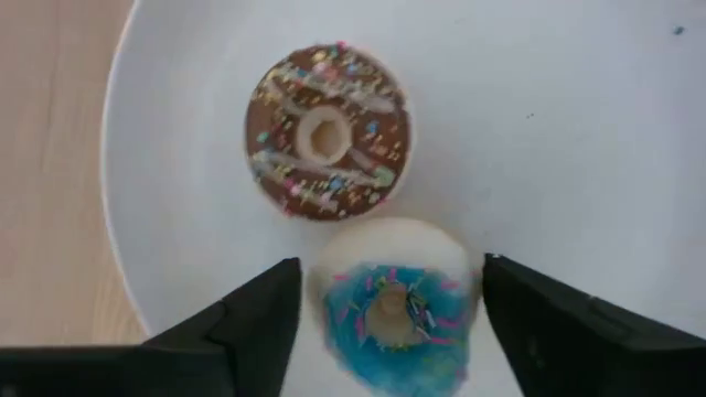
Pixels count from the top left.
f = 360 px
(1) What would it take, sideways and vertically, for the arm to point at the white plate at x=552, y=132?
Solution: right 0.048 m / up 0.039 m
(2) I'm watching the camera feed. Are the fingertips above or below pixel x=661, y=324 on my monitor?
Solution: above
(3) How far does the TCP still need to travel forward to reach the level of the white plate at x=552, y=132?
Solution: 0.010 m
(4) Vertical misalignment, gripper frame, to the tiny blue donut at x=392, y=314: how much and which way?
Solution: down 0.005 m
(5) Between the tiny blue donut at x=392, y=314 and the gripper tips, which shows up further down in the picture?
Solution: the tiny blue donut at x=392, y=314
